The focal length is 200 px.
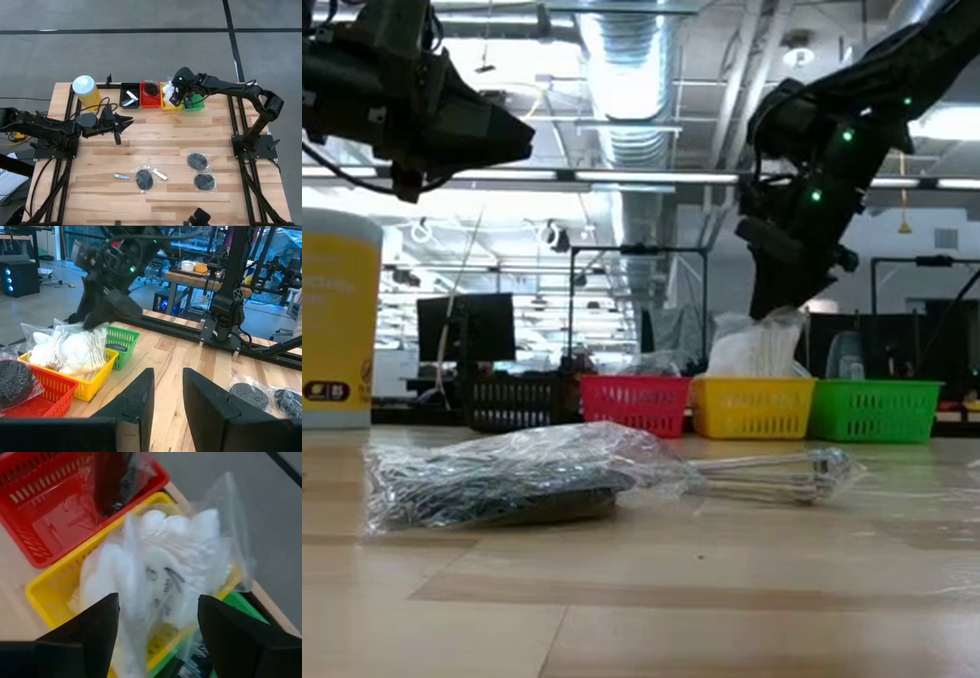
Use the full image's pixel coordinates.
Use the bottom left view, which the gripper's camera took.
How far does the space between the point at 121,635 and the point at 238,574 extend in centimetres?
10.7

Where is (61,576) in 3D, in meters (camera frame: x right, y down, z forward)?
(-0.079, 0.010, 0.175)

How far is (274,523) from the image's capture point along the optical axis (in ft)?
4.434

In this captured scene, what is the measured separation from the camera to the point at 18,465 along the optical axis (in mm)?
193

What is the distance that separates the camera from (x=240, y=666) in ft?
0.230

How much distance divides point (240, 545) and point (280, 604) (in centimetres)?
125.6

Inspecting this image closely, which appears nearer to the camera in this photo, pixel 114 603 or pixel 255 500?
pixel 114 603

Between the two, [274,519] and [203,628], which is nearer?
[203,628]

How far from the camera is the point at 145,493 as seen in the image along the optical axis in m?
0.199

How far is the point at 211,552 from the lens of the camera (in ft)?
0.493

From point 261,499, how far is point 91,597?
152.9 centimetres

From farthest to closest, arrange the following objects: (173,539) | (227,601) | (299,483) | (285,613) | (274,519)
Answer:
(299,483) > (274,519) > (285,613) > (227,601) > (173,539)

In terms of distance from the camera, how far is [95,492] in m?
0.232

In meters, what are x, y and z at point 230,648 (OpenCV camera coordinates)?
(0.029, 0.030, 0.076)

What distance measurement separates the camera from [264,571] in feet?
4.099

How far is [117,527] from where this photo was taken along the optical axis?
7.28 inches

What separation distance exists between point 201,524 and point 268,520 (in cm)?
140.4
